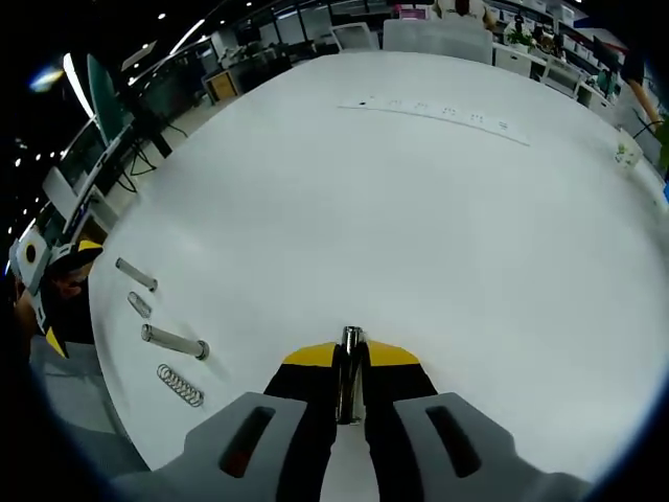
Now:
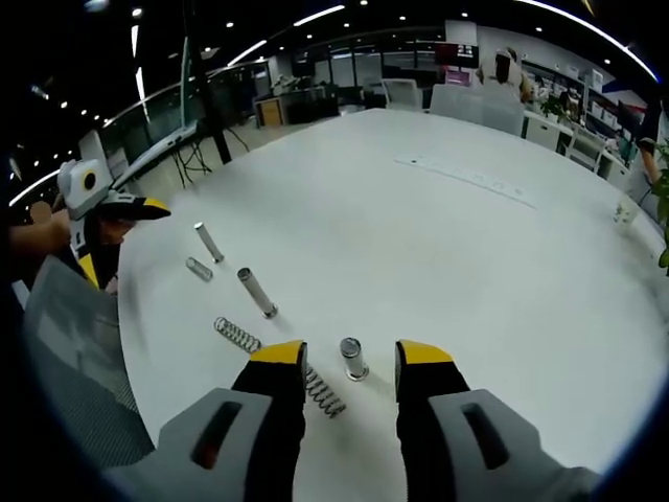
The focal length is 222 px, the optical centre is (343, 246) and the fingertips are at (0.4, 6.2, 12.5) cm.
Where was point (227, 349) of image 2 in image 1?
[176, 400]
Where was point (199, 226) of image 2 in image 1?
[116, 262]
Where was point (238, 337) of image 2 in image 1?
[180, 387]
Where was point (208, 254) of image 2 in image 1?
[141, 285]
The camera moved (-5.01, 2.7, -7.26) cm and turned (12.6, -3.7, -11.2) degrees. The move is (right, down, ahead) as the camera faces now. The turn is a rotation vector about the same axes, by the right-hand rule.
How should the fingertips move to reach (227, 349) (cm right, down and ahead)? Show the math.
In image 1: (176, 400)
Lens distortion: too large to triangulate
Estimated depth ≈ 16.6 cm
Right of the camera ≈ -10.6 cm
Down from the camera ≈ 9.4 cm
Offset = (right, down, depth) - fingertips = (-10.6, 9.4, 16.6) - (0.4, 6.2, 12.5) = (-11.0, 3.2, 4.1) cm
Would the fingertips close on that exact spot? no
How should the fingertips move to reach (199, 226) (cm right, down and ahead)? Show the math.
In image 1: (116, 262)
Lens distortion: too large to triangulate
Estimated depth ≈ 22.0 cm
Right of the camera ≈ -17.0 cm
Down from the camera ≈ -2.4 cm
Offset = (right, down, depth) - fingertips = (-17.0, -2.4, 22.0) - (0.4, 6.2, 12.5) = (-17.4, -8.6, 9.5) cm
Would the fingertips close on that exact spot? no
